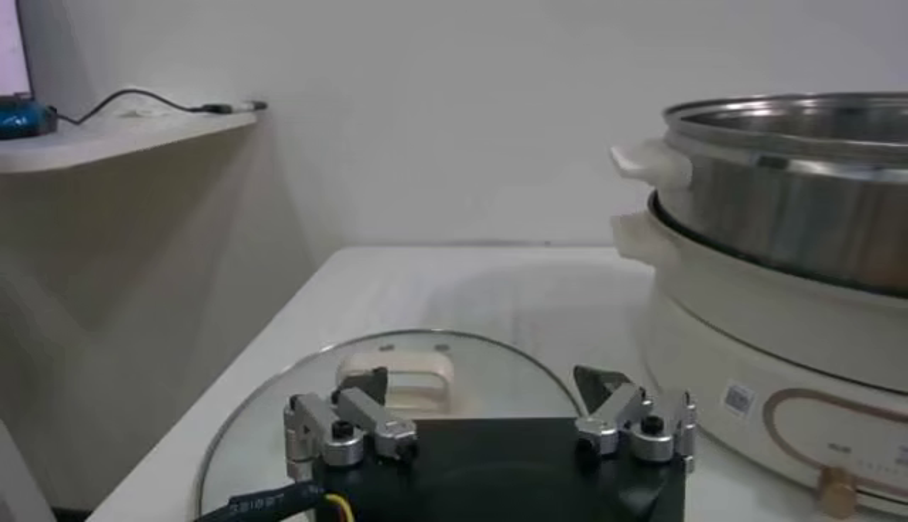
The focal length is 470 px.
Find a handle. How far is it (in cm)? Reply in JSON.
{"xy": [650, 162], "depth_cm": 32.0}
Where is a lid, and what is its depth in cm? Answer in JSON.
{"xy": [500, 386], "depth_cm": 40.3}
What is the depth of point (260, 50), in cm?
63.8
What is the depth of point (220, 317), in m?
0.81
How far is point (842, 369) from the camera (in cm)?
26.0
